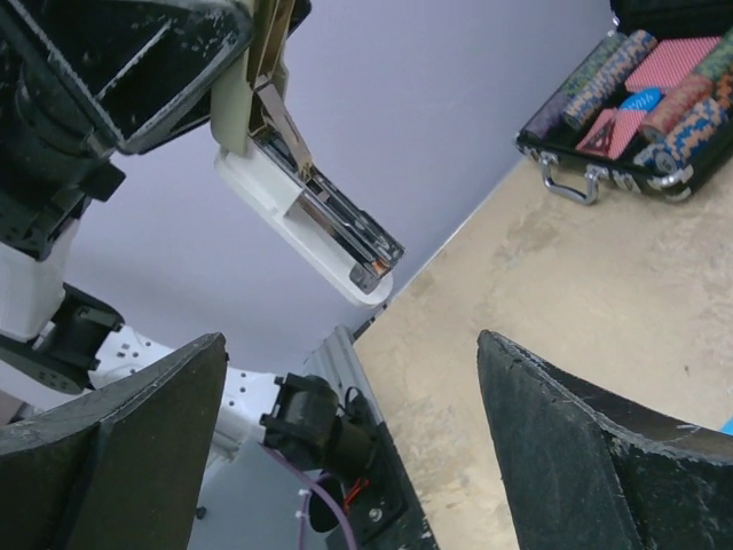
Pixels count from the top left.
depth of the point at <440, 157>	30.5 inches
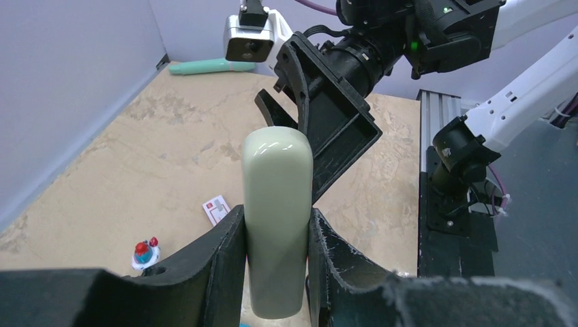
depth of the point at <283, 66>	9.1 inches
